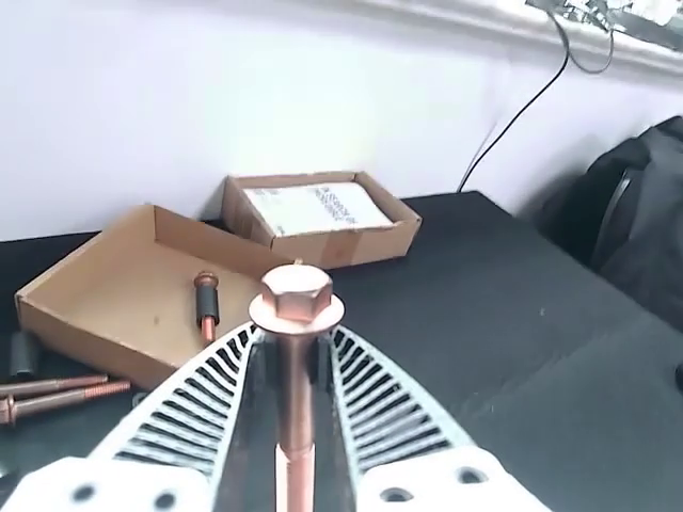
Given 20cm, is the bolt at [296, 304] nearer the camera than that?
Yep
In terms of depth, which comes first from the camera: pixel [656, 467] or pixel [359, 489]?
Pixel [359, 489]
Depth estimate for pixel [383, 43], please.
Approximately 54.4cm
